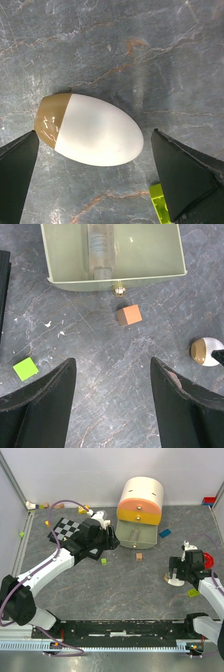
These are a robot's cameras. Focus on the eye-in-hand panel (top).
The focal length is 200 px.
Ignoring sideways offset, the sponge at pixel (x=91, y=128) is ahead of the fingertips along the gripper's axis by 17 mm.
